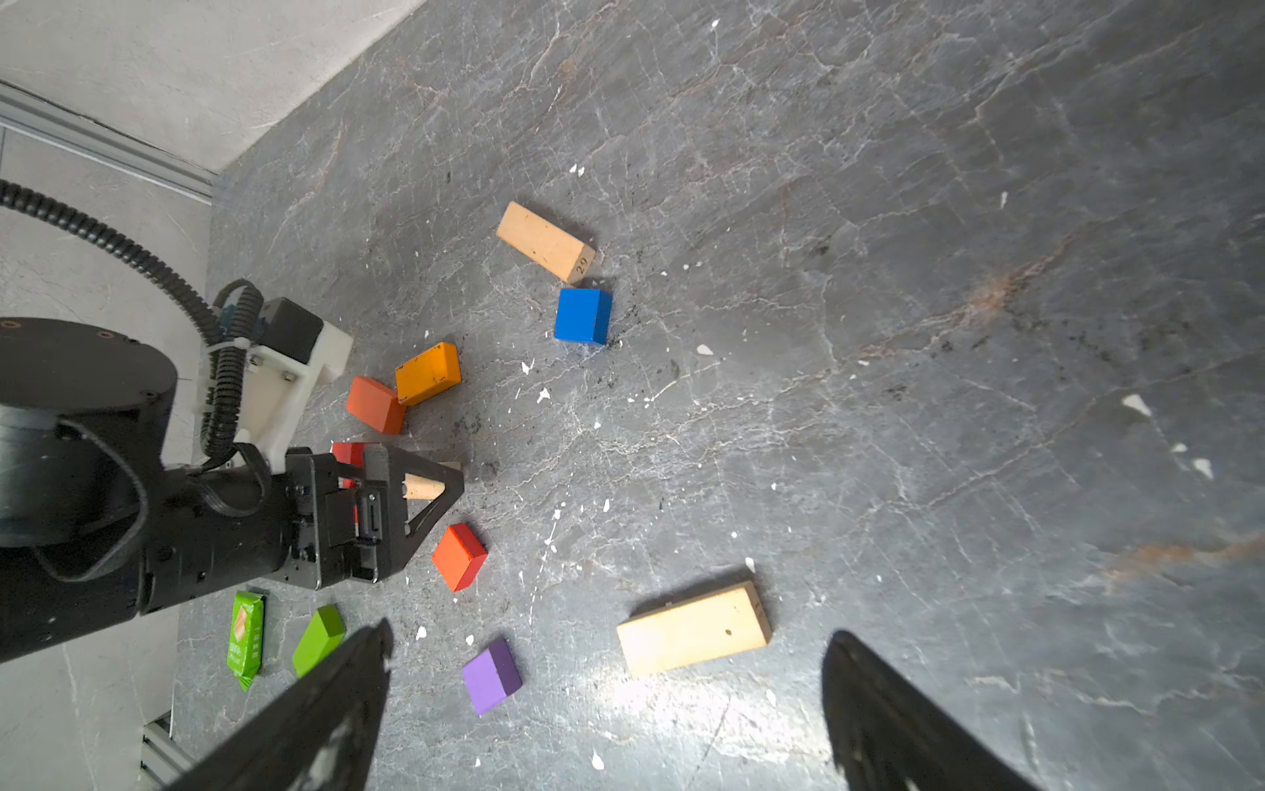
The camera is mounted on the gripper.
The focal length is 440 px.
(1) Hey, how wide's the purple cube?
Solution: 3.4 cm
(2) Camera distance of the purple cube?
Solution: 27.5 cm
